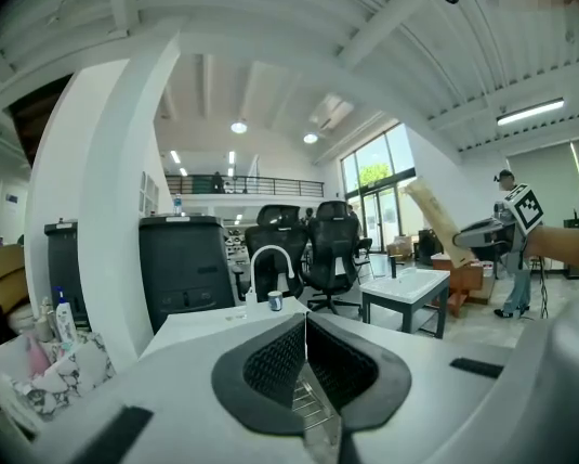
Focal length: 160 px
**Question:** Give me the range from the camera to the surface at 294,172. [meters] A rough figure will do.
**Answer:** 6.49 meters

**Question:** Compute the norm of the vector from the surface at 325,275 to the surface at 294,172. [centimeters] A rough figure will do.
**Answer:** 581 centimeters

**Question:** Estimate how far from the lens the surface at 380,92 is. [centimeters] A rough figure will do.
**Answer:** 136 centimeters

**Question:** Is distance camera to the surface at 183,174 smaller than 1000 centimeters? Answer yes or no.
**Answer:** yes

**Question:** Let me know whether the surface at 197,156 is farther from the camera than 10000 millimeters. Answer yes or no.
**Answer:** no

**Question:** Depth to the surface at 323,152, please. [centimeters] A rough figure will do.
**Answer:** 621 centimeters

